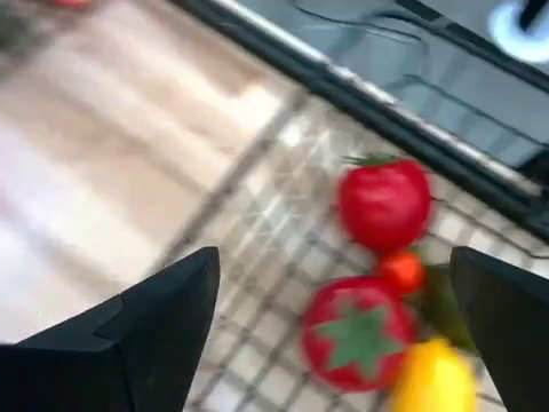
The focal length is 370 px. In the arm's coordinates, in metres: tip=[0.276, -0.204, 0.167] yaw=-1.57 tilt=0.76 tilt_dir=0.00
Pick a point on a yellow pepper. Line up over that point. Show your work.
Yellow pepper: at (437, 381)
Going straight down, the gripper lands at: (325, 312)
Gap right in the image ≈ 0.064 m
Gap up in the image ≈ -0.037 m
Image right, in the arm's axes = (cos(yaw), sin(yaw)) = (cos(-1.57), sin(-1.57)) = (0.001, -1.000)
Image up, in the arm's axes = (-sin(yaw), cos(yaw)) = (1.000, 0.001)
Move = gap right * image right + gap up * image up = 0.064 * (0.001, -1.000) + (-0.037) * (1.000, 0.001) = (-0.037, -0.064) m
Target = tip + move = (0.276, -0.204) + (-0.037, -0.064) = (0.239, -0.268) m
Length of the move = sqrt((-0.037)^2 + (-0.064)^2) = 0.074 m
Lined up already (within 0.02 m)? 0.074 >= 0.02, so no
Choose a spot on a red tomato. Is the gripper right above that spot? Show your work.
Red tomato: at (358, 327)
Going straight down, the gripper lands at: (325, 312)
Gap right in the image ≈ 0.017 m
Gap up in the image ≈ -0.009 m
Image right, in the arm's axes = (cos(yaw), sin(yaw)) = (cos(-1.57), sin(-1.57)) = (0.001, -1.000)
Image up, in the arm's axes = (-sin(yaw), cos(yaw)) = (1.000, 0.001)
Move = gap right * image right + gap up * image up = 0.017 * (0.001, -1.000) + (-0.009) * (1.000, 0.001) = (-0.009, -0.017) m
Target = tip + move = (0.276, -0.204) + (-0.009, -0.017) = (0.267, -0.221) m
Length of the move = sqrt((-0.009)^2 + (-0.017)^2) = 0.019 m
Lined up (within 0.02 m)? 0.019 < 0.02, so yes
